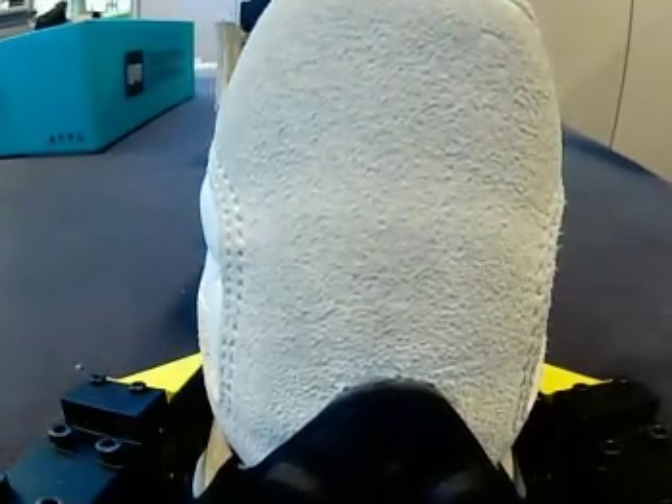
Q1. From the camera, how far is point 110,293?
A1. 7.0 in

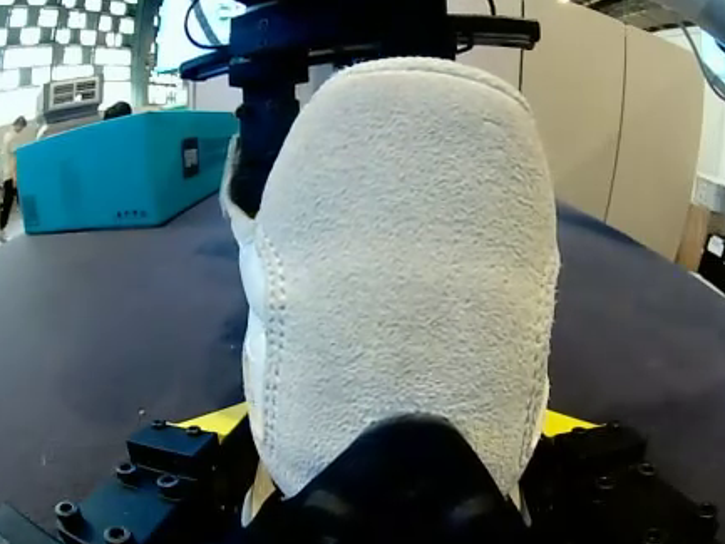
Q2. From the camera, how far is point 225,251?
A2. 12.2 in

